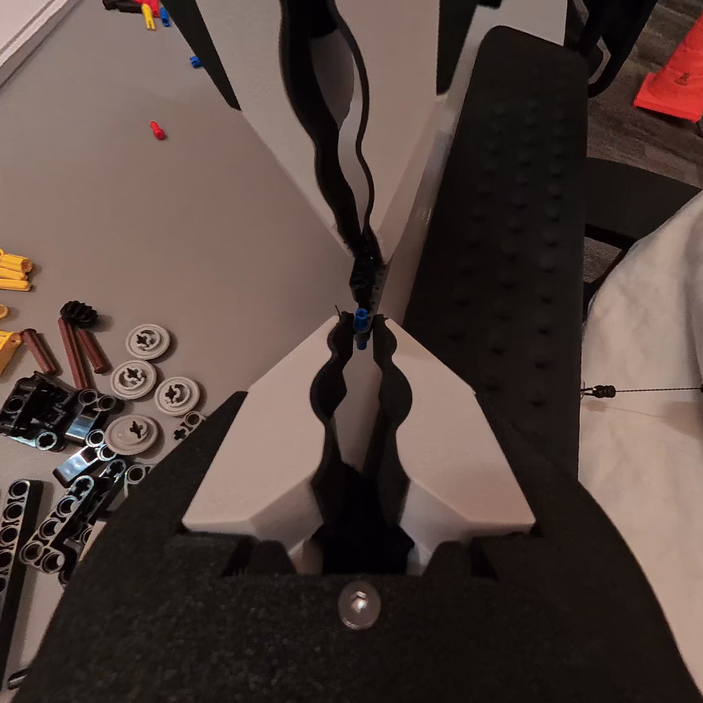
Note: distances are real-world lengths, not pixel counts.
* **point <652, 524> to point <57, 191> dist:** 356 millimetres
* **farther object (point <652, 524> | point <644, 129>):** Point <644, 129>
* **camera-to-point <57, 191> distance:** 200 millimetres
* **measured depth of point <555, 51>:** 307 millimetres
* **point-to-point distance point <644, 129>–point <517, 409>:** 2184 millimetres
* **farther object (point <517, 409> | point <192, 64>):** Point <192, 64>
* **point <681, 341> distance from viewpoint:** 186 millimetres
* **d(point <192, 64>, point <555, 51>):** 301 millimetres
